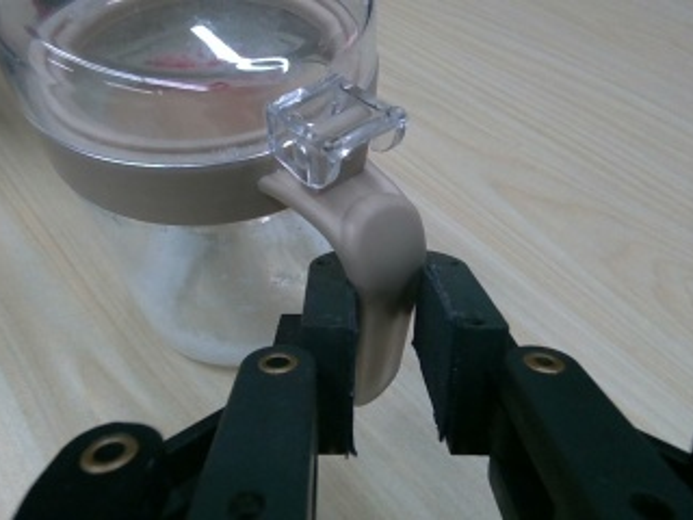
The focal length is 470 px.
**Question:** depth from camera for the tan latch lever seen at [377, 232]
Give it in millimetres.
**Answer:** 88 millimetres.

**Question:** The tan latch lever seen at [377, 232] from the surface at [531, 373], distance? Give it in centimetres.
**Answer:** 3.6 centimetres.

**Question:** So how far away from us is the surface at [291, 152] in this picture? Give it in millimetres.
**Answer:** 85 millimetres.

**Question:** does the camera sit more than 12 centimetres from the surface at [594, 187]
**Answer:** Yes.

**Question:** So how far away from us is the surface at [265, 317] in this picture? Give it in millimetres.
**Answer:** 161 millimetres.

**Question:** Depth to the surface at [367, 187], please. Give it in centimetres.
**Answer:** 9.0 centimetres.

